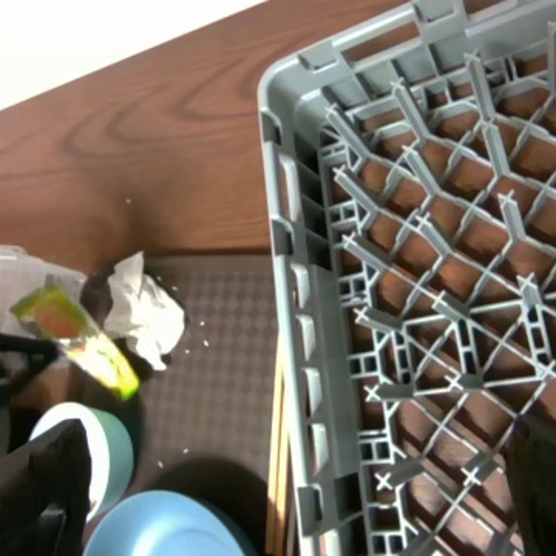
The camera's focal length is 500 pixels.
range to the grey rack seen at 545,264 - 36.7 cm
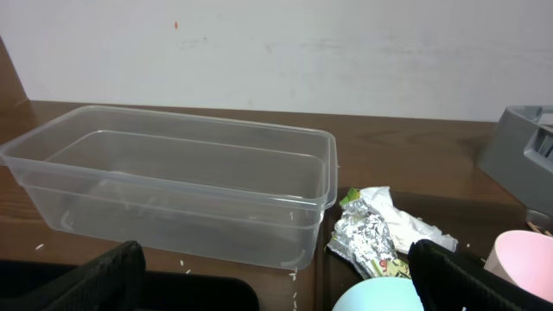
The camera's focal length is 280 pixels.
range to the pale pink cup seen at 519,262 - 20.6 cm
